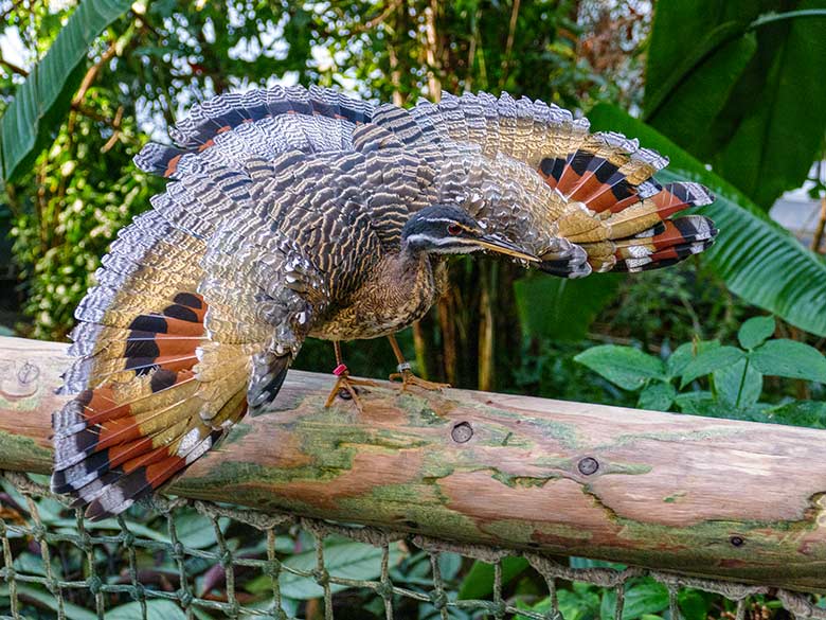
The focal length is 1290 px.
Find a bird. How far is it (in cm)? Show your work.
Location: (326, 255)
Edge pixels: (67, 372), (617, 134)
Apparent size = sqrt((617 - 67)**2 + (372 - 134)**2) = 599 px
Real size ~ 48.0 cm
Depth = focal length * real size / apparent size = 1290 * 48.0 / 599 = 103.4 cm
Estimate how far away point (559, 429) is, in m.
0.95
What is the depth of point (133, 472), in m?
0.91
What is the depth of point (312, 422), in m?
1.00
